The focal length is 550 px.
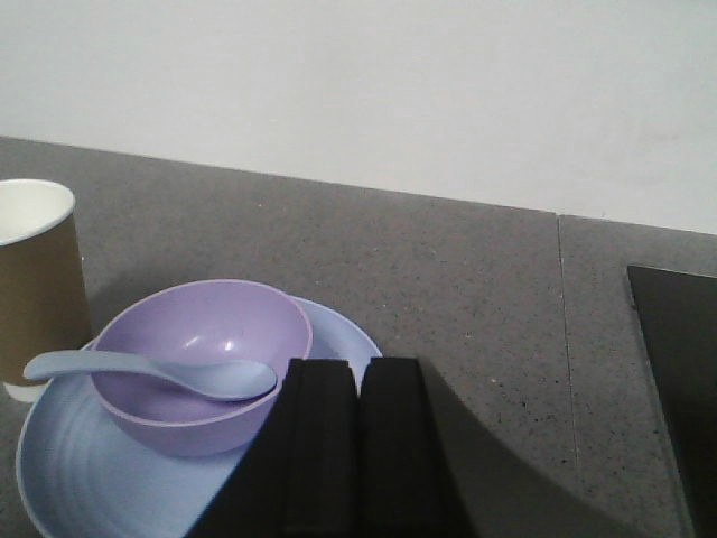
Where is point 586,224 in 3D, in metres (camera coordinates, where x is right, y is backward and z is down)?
(0.246, -0.612, -0.029)

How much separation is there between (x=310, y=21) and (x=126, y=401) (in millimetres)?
441

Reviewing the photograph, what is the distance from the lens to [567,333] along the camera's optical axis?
45.2 centimetres

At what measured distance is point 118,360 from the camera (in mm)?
325

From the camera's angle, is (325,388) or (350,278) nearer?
(325,388)

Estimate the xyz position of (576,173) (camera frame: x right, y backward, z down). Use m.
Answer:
(0.234, -0.610, -0.085)

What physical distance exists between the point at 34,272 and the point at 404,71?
1.373 feet

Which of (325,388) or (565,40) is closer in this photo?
(325,388)

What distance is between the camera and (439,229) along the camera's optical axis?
59.6 centimetres

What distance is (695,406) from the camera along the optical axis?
379 millimetres

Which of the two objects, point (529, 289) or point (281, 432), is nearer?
point (281, 432)

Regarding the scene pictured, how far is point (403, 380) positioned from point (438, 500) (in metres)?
0.032

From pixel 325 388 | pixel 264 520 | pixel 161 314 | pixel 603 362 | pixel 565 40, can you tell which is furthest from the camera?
pixel 565 40

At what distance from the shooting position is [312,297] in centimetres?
48.6

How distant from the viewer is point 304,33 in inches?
24.12

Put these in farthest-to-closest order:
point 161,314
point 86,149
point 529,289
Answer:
point 86,149
point 529,289
point 161,314

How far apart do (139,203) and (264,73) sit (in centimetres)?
20.7

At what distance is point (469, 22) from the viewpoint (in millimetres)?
564

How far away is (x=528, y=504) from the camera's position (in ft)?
0.224

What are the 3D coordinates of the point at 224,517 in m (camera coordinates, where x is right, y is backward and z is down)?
(-0.017, -0.068, 0.032)

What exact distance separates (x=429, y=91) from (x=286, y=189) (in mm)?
203

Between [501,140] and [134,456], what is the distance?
47.0cm

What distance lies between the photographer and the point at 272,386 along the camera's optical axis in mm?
372
